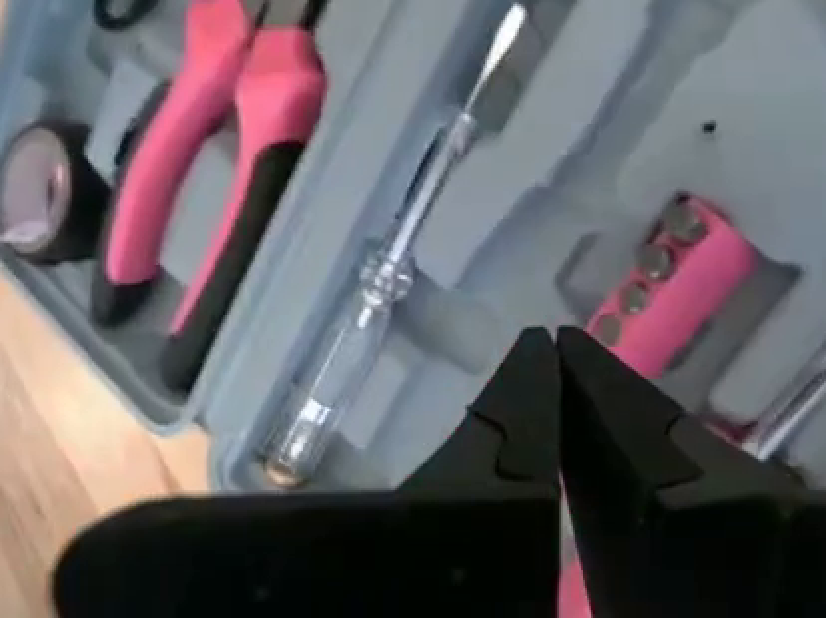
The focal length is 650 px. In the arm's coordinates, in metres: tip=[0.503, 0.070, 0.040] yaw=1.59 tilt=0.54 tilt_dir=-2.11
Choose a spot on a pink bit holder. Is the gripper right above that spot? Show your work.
Pink bit holder: at (673, 280)
Going straight down, the gripper lands at: (622, 335)
Gap right in the picture: about 0.010 m
Gap up in the picture: about 0.013 m
Picture right, in the arm's axes = (cos(yaw), sin(yaw)) = (cos(1.59), sin(1.59)) = (-0.019, 1.000)
Picture up, in the arm's axes = (-sin(yaw), cos(yaw)) = (-1.000, -0.019)
Move = gap right * picture right + gap up * picture up = 0.010 * (-0.019, 1.000) + 0.013 * (-1.000, -0.019) = (-0.013, 0.010) m
Target = tip + move = (0.503, 0.070) + (-0.013, 0.010) = (0.490, 0.080) m
Length of the move = sqrt((-0.013)^2 + 0.010^2) = 0.016 m
Lined up (within 0.02 m)? 0.016 < 0.02, so yes
